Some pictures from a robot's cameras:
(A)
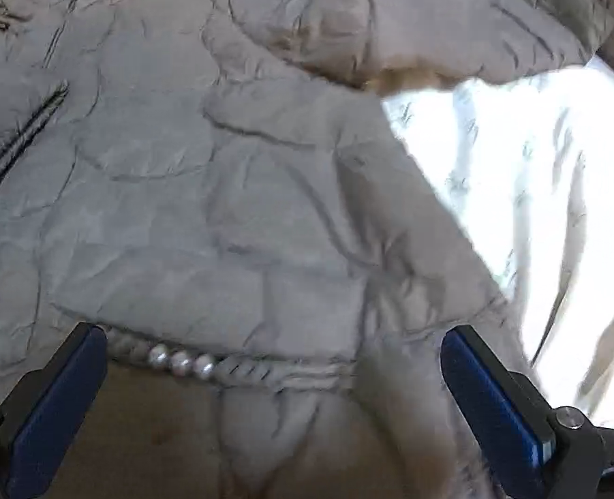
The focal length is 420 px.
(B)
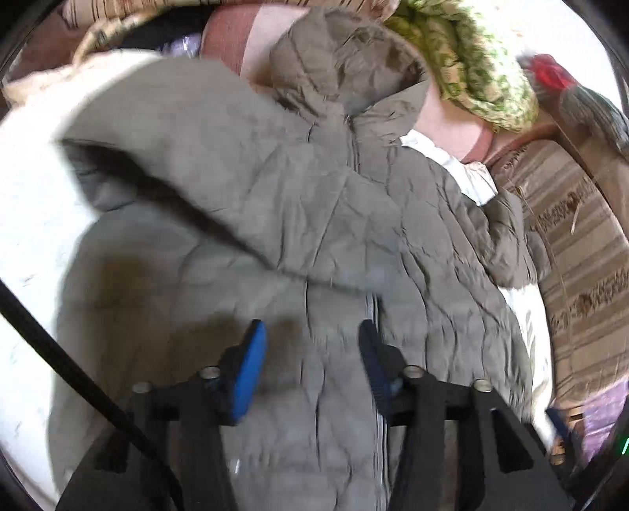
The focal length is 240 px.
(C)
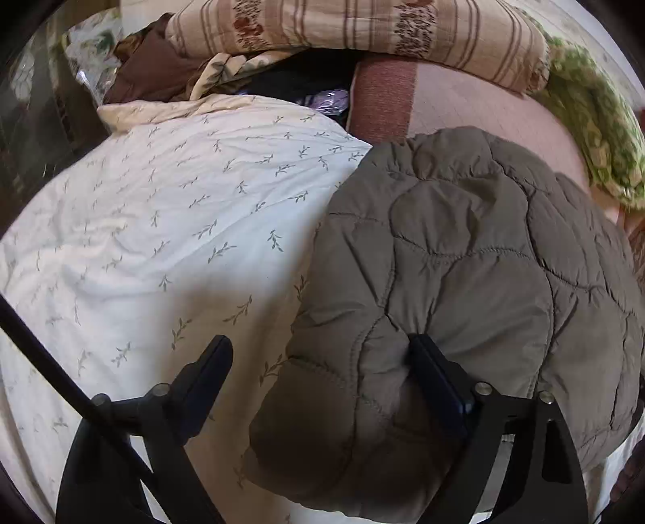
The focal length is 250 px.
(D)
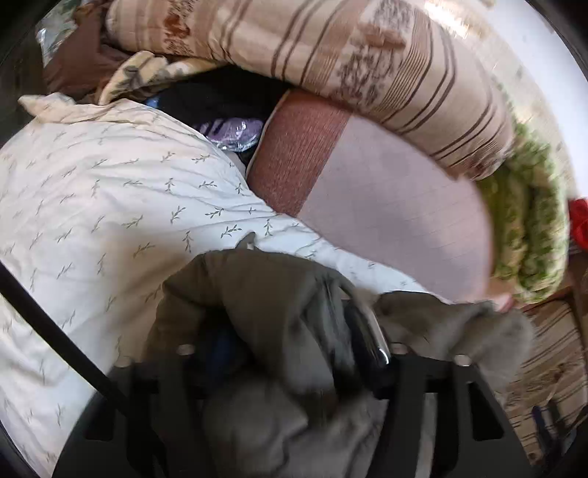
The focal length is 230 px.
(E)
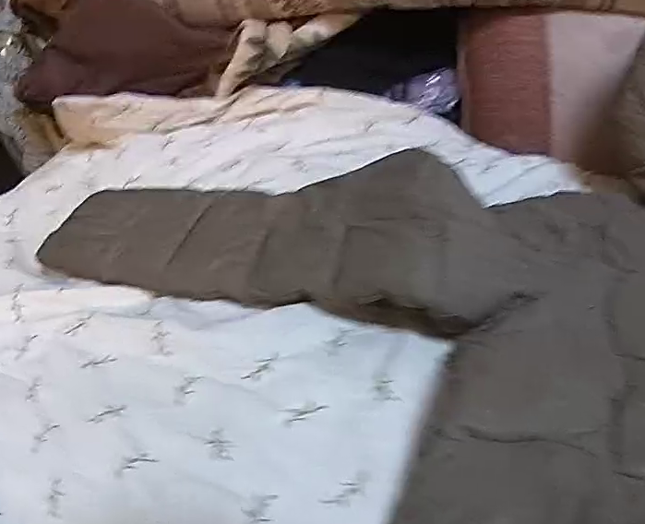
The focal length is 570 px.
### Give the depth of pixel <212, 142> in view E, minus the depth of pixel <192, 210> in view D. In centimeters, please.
39.6 centimetres.

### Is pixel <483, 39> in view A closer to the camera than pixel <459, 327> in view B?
No.

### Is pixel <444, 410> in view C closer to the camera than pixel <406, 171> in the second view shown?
Yes.

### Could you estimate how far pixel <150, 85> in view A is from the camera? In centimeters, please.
28.9 centimetres.

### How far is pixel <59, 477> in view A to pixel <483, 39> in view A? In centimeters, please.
41.3 centimetres.

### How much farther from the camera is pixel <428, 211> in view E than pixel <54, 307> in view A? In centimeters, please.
22.3 centimetres.

